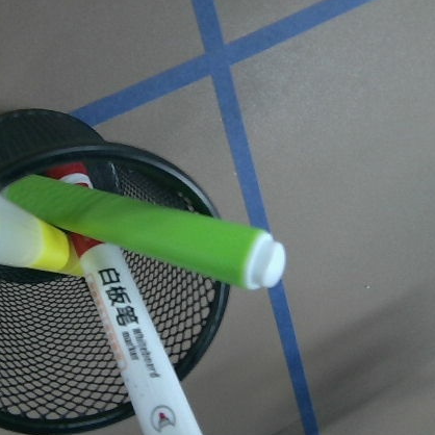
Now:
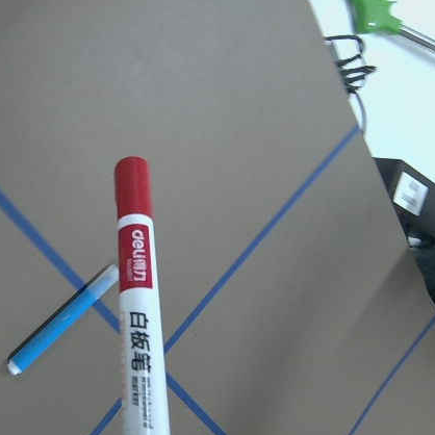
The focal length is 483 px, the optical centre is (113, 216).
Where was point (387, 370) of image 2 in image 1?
out of view
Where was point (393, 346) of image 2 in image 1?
out of view
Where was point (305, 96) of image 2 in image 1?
out of view
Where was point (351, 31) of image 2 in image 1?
out of view
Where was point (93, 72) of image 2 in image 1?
[405, 175]
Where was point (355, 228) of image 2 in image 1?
out of view
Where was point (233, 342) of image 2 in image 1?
out of view
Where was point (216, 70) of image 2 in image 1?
out of view
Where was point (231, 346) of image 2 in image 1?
out of view
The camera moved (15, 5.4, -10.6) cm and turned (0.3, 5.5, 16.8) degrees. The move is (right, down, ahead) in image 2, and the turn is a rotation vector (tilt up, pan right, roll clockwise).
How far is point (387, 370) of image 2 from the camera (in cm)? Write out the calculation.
Same point in image 1: out of view, so can't triangulate
Depth by eye ~ 71.6 cm
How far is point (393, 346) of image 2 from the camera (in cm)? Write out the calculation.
Same point in image 1: out of view, so can't triangulate
Depth by eye ~ 70.9 cm
